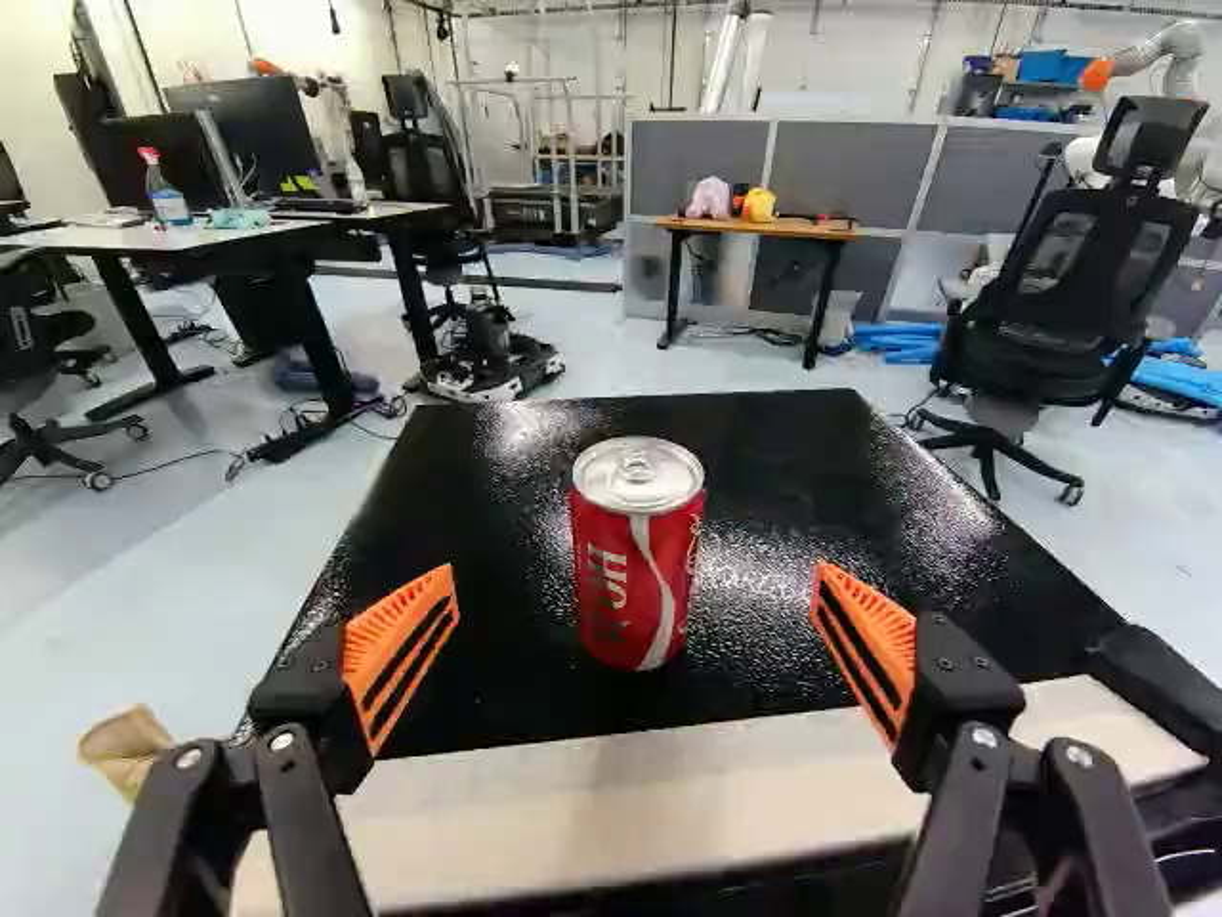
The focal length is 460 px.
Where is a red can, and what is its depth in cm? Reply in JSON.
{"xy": [638, 486], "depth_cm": 18.5}
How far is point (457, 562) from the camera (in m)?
0.284
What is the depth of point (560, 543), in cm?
30.1
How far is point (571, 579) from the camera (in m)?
0.277
